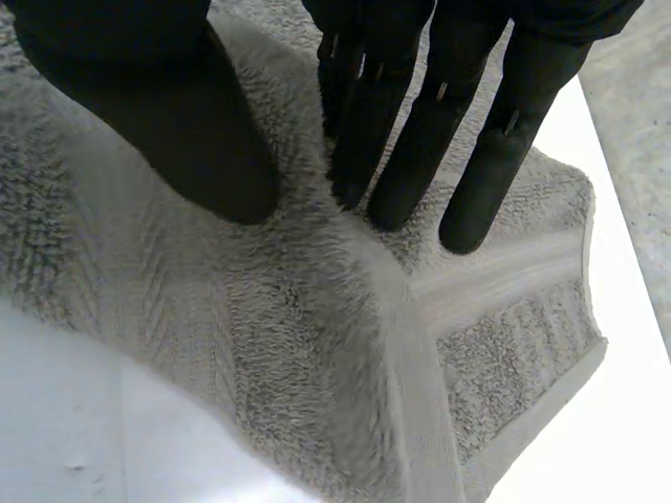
Q: Is the distance from the camera to the spot at pixel x=600, y=398 greater than the distance to the spot at pixel x=628, y=328?
1) No 2) Yes
A: 1
Q: Is the distance from the camera to the spot at pixel x=648, y=244 greater than the distance to the spot at pixel x=645, y=376?
1) No 2) Yes
A: 2
Q: The spot at pixel x=601, y=226 is how far from the camera?
1) 0.254 m 2) 0.408 m
A: 2
Q: depth from camera for the spot at pixel x=647, y=194
1) 0.295 m 2) 0.467 m 3) 0.187 m
A: 2
Q: The spot at pixel x=652, y=345: more than 0.6 m from the lens or not?
1) No 2) Yes
A: 1
Q: distance the spot at pixel x=601, y=226 and the spot at pixel x=652, y=345
1) 0.094 m 2) 0.064 m 3) 0.138 m
A: 3
